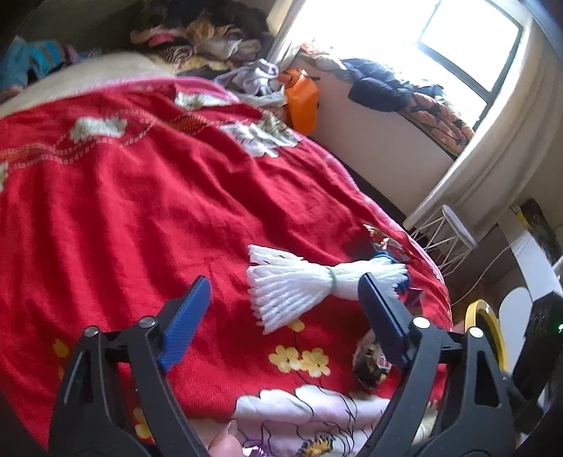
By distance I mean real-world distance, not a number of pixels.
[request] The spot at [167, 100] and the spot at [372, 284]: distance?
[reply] 42.8 cm
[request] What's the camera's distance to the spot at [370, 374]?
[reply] 12.5 cm
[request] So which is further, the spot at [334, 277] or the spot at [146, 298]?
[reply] the spot at [334, 277]
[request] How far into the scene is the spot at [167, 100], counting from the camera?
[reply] 31.7 cm
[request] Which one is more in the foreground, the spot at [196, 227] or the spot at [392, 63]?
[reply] the spot at [196, 227]
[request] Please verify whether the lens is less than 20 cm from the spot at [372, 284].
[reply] yes
